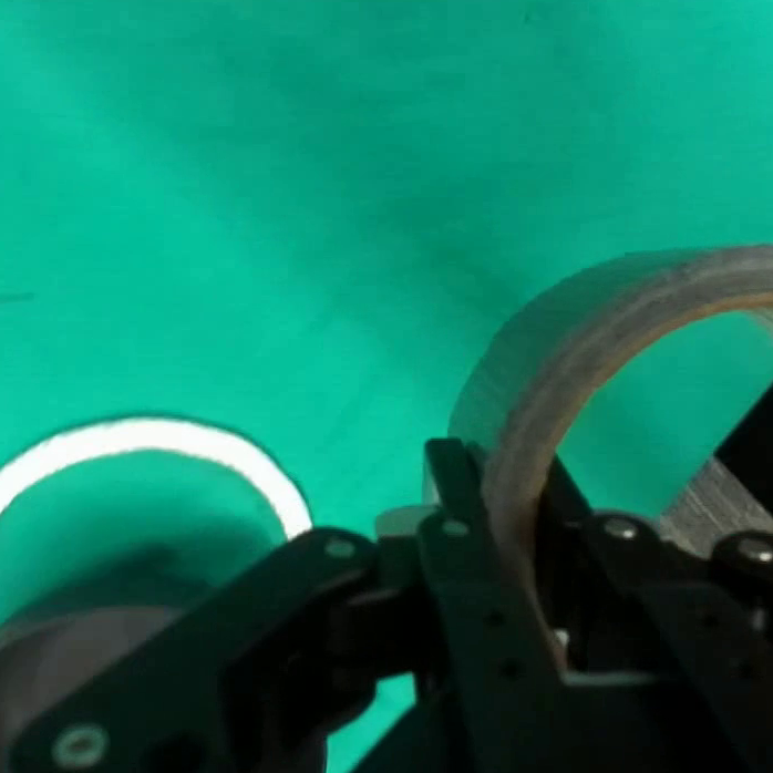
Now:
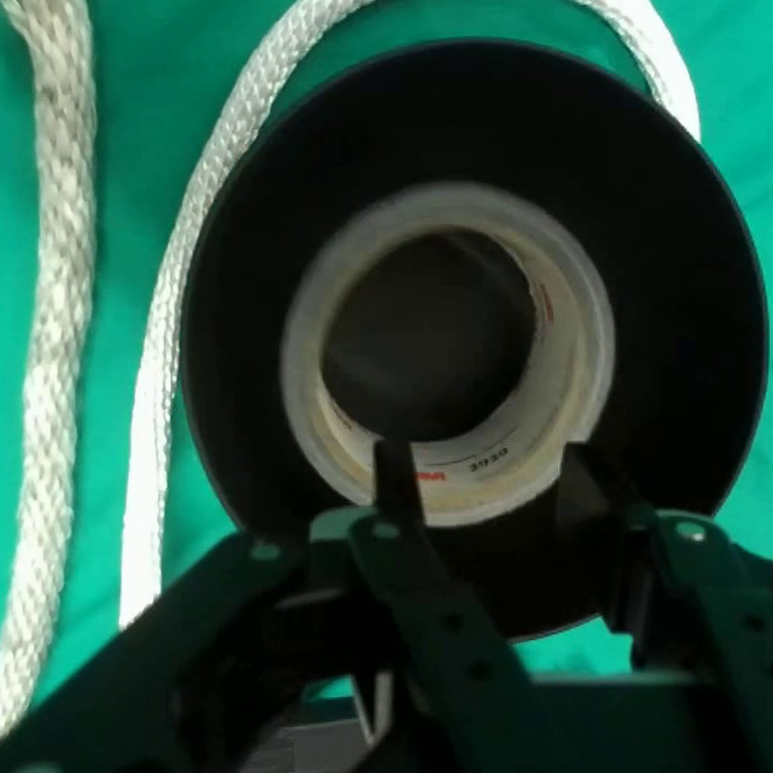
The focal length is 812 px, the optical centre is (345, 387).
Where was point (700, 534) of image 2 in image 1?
on the gripper
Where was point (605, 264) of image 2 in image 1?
hidden
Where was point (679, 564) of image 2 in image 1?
on the gripper
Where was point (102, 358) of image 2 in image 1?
out of view
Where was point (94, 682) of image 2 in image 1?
on the gripper
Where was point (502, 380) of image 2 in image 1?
hidden
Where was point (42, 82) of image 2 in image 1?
out of view
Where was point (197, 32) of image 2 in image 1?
out of view
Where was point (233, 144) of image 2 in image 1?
out of view
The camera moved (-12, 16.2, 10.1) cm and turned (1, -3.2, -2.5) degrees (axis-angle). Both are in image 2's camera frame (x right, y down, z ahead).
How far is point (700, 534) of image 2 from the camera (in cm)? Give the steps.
Match in image 1: it moves with the camera, so can't triangulate
Estimated depth ≈ 12.7 cm
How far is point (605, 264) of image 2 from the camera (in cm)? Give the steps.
Match in image 1: hidden, so can't triangulate
Estimated depth ≈ 23.3 cm
